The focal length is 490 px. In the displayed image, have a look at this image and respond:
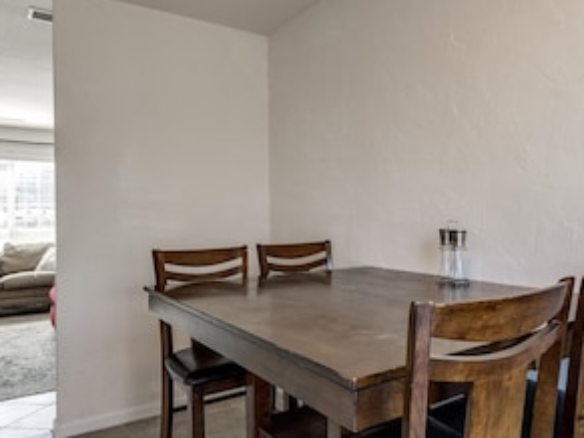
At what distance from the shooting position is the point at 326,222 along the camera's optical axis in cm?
293

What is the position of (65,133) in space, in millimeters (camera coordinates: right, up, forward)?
(-1181, 469, 2980)

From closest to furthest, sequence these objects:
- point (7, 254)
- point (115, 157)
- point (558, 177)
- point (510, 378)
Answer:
1. point (510, 378)
2. point (558, 177)
3. point (115, 157)
4. point (7, 254)

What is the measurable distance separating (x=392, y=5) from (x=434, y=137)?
756 mm

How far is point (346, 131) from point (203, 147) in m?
1.08

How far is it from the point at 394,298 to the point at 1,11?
314 cm

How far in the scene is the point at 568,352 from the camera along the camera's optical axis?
103 centimetres

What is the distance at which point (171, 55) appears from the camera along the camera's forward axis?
3.28m

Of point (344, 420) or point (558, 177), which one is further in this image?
point (558, 177)

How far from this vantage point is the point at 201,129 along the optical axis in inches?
133

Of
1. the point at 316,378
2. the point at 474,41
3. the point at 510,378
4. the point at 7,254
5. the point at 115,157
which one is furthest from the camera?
the point at 7,254

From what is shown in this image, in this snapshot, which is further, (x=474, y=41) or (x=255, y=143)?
(x=255, y=143)

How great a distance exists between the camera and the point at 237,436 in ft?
8.70

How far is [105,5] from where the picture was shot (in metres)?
3.08

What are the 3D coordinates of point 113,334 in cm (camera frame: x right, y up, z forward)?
(-97, -66, 309)

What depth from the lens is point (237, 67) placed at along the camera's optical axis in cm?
348

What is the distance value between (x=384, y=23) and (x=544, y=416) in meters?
2.07

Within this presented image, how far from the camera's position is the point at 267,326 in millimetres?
1281

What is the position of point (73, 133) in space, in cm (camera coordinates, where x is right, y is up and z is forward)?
(-115, 47, 300)

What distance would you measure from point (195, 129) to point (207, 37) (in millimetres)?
620

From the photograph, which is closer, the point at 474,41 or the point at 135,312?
the point at 474,41

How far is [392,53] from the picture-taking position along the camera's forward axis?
7.77 ft

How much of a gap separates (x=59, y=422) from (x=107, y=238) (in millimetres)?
1008
